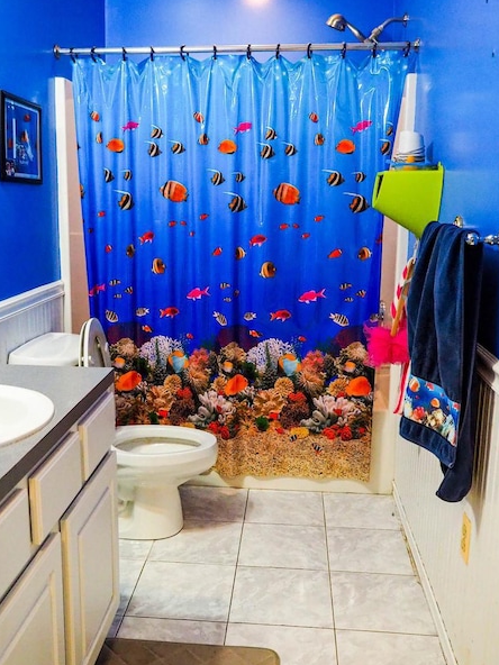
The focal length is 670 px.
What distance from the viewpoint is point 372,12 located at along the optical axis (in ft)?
9.93

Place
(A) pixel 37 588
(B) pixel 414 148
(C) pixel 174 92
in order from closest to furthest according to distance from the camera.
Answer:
(A) pixel 37 588, (B) pixel 414 148, (C) pixel 174 92

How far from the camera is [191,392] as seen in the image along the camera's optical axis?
2913 mm

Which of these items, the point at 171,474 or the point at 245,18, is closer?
the point at 171,474

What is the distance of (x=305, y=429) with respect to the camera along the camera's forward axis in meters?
2.94

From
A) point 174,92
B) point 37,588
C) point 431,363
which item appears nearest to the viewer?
point 37,588

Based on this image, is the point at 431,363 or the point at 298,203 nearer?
the point at 431,363

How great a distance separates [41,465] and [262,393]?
5.37ft

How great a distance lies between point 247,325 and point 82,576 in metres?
1.42

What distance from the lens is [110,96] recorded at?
2.67 m

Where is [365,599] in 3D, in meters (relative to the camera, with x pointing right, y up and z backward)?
(0.37, -0.86, -2.21)

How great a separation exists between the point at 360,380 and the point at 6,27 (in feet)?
6.24

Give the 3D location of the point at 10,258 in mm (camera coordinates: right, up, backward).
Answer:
(-836, 258, -2288)

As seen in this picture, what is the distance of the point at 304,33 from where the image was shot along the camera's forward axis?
120 inches

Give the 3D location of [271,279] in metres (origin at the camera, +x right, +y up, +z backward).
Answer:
(0.09, 0.22, -2.77)

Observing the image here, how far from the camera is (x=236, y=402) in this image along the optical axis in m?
2.92

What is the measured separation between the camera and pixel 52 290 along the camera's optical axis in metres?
2.67

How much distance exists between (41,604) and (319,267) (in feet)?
5.75

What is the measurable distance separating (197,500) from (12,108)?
175 cm

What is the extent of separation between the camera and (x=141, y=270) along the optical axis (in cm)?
280

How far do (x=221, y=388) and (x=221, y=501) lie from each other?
49 cm

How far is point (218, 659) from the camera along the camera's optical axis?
6.27 ft

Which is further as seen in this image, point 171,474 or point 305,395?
point 305,395
